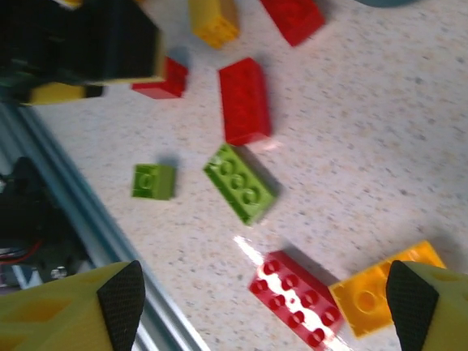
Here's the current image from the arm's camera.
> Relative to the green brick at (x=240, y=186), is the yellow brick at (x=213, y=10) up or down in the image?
Up.
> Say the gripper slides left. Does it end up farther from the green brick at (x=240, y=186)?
No.
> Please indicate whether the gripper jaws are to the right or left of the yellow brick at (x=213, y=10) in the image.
Right.
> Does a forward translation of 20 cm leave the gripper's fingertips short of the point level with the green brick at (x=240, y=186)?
No.
